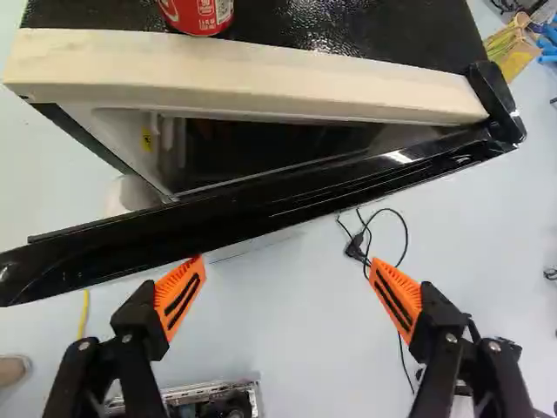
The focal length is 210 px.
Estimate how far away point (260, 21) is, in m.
0.20
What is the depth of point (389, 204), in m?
1.15
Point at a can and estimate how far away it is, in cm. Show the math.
Pixel: (197, 17)
Endpoints: (164, 18), (231, 18)
Size in pixels = 231 - 164 = 67 px
True size ~ 5.6 cm
Distance from the camera = focal length * true size / size in pixels = 210 * 5.6 / 67 = 17.6 cm
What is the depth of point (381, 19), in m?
0.23
